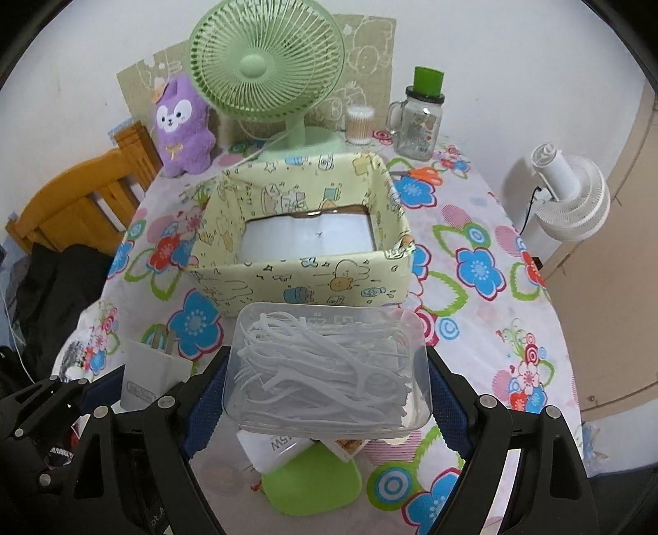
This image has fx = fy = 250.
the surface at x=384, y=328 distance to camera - 11.4 cm
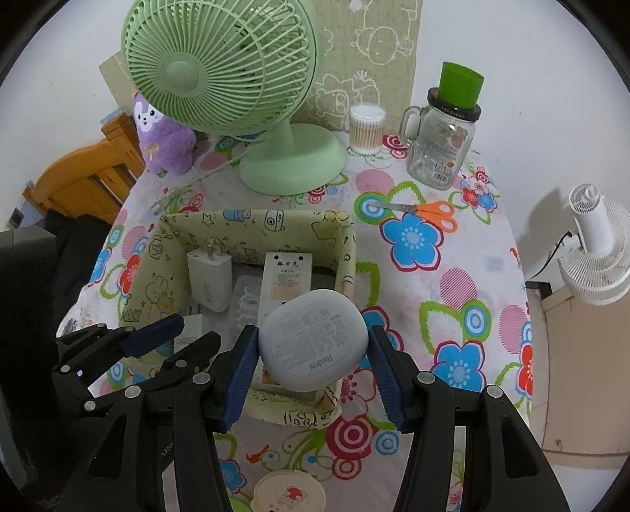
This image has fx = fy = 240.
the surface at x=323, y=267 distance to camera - 25.7 cm
